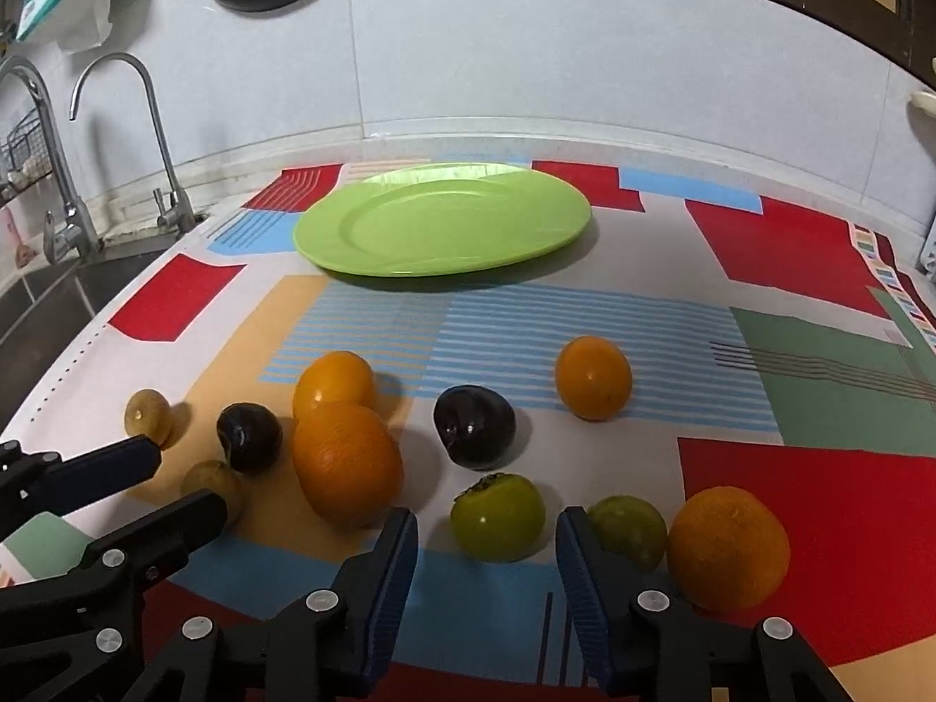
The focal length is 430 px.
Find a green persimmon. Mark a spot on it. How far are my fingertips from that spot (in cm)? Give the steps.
Where the fingertips would meet: at (490, 521), depth ≈ 12.9 cm
Green persimmon: at (498, 517), depth ≈ 12.1 cm
Ahead = object depth - fingertip depth = 12.1 - 12.9 = -0.8 cm
Right of the fingertips ≈ 0.2 cm
Down from the fingertips ≈ -0.4 cm
Total distance = sqrt(ahead^2 + right^2 + down^2) = sqrt((-0.8)^2 + 0.2^2 + (-0.4)^2) = 0.9 cm
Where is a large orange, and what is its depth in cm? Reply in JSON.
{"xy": [347, 464], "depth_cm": 12.1}
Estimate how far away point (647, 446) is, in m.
0.165
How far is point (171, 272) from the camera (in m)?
0.273
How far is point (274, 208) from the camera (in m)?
0.364
